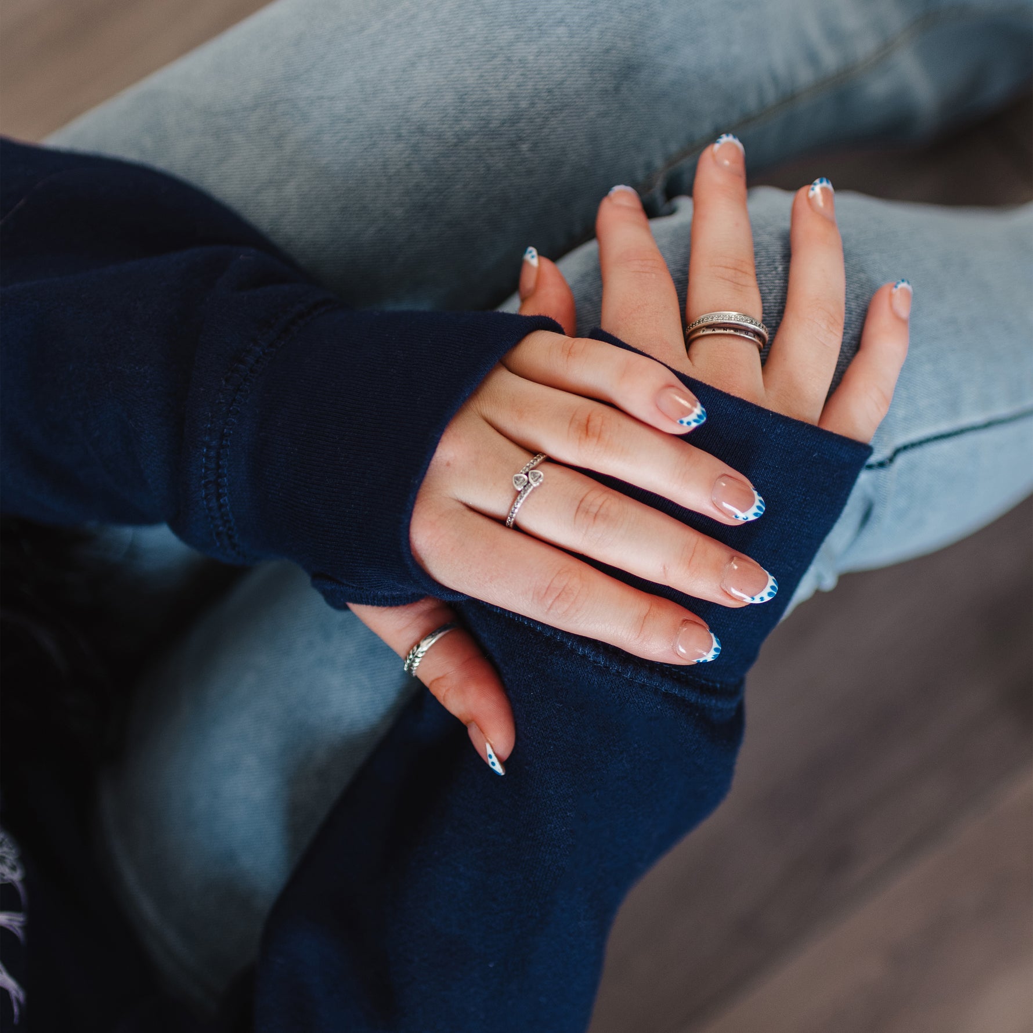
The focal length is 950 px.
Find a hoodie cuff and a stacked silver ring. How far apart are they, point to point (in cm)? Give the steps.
Hoodie cuff: pixel (347, 442), depth ≈ 23.3 cm
Stacked silver ring: pixel (728, 328), depth ≈ 25.1 cm
Offset across the image ≈ 10.2 cm
Depth offset = 25.1 - 23.3 = 1.8 cm
Straight-line distance = sqrt(offset across the image^2 + depth offset^2) = sqrt(10.2^2 + 1.8^2) = 10.4 cm
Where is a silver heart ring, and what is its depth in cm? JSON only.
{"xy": [526, 484], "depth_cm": 23.4}
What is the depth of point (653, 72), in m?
0.304
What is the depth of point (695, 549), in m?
0.229
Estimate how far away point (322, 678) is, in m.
0.299
